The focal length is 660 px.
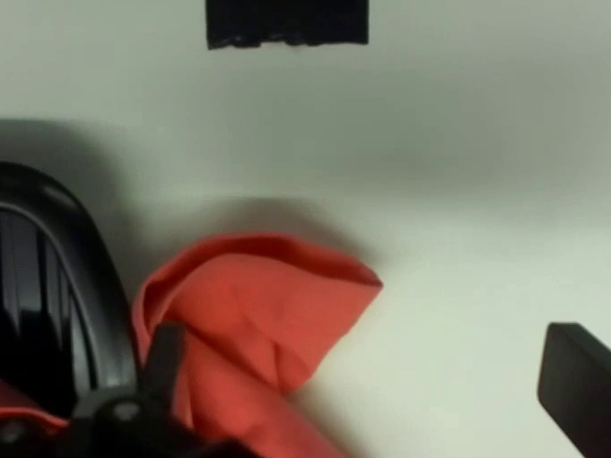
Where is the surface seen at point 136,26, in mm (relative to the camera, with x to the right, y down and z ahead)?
(-54, -65, 210)

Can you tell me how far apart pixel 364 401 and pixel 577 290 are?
0.077m

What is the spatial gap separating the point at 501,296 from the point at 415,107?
2.62 inches

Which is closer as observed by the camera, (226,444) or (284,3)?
(226,444)

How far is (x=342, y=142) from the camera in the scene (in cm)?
21.3

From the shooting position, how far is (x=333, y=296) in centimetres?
20.3

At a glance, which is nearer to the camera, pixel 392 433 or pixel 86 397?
pixel 86 397

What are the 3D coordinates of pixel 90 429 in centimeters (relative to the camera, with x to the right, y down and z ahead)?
(-3.7, 3.5, 10.8)

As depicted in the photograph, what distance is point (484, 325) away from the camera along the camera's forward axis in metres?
0.221

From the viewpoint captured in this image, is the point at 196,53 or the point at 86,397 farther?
the point at 196,53

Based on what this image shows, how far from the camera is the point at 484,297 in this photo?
8.63 inches

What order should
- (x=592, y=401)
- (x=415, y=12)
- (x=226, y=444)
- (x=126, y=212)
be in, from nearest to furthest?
(x=226, y=444), (x=592, y=401), (x=415, y=12), (x=126, y=212)

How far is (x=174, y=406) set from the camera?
0.411ft

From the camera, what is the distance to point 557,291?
21.7 centimetres

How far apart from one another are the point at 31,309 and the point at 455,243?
0.493ft

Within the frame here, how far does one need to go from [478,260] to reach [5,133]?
16.5 centimetres

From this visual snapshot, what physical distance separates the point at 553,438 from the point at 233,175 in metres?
0.138

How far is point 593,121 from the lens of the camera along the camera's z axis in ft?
0.675

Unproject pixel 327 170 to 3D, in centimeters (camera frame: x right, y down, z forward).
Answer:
(0.6, -1.9, 21.5)

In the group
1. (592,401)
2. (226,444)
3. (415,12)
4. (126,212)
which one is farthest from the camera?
(126,212)

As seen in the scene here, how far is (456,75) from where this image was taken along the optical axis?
20.6cm

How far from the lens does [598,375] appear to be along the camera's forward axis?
140 millimetres

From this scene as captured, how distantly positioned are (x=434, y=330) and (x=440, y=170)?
0.053m
